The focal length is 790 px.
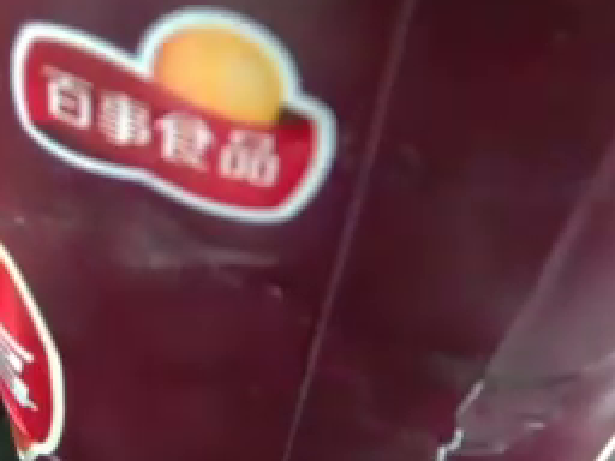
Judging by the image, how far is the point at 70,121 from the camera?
4.4 centimetres

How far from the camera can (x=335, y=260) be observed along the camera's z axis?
1.91 inches

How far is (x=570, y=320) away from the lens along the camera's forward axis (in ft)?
0.176

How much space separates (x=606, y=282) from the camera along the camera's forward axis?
5.2 centimetres

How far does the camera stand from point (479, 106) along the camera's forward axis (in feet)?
0.139

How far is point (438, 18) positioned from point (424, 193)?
10 mm

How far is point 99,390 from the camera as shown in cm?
5.9

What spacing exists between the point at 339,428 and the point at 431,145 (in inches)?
0.96

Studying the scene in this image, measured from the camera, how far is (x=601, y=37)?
1.58 inches

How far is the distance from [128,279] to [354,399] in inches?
0.71

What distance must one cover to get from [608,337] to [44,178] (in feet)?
0.127

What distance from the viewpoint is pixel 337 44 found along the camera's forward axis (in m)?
0.040

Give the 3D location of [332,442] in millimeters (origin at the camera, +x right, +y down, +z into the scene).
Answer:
(2, 16, 59)

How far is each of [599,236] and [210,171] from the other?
0.91 inches

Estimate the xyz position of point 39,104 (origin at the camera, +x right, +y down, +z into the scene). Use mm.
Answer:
(-16, -7, 44)

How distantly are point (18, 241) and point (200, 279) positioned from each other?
0.044ft

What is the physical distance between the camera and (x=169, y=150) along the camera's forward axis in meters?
0.044

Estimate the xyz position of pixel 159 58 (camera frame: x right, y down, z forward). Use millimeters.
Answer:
(-8, -9, 41)
